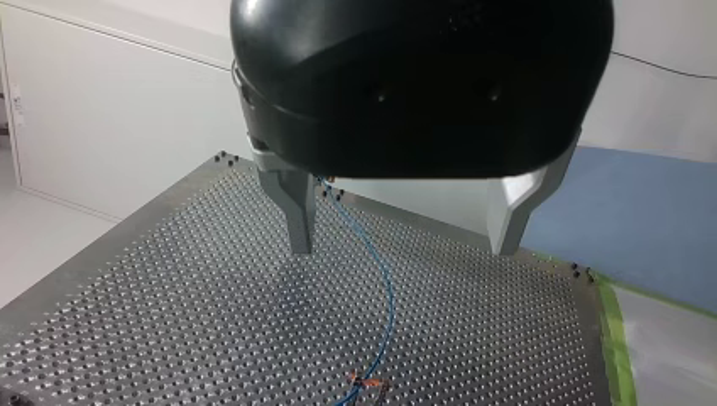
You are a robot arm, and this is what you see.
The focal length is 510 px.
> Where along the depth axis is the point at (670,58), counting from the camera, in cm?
Looks like 132.2 cm.
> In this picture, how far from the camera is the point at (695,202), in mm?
The depth is 1255 mm.
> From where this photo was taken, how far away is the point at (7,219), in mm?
About 1813 mm from the camera.
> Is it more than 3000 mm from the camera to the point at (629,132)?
no
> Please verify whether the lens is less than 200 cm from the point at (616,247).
yes
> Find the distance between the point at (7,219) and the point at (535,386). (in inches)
About 73.5 in.
